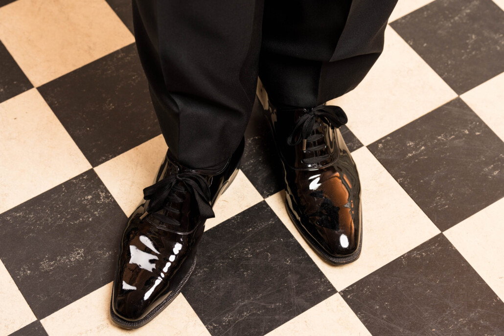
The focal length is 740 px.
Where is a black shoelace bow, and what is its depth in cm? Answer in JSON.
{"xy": [170, 195], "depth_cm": 92.7}
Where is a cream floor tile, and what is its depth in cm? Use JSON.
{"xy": [378, 222], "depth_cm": 102.4}
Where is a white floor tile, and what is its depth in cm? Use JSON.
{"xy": [393, 91], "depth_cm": 114.3}
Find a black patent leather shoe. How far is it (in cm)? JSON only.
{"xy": [165, 239], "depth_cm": 93.2}
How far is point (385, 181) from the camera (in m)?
1.057
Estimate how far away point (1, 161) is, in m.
1.061
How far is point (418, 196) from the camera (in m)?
1.045
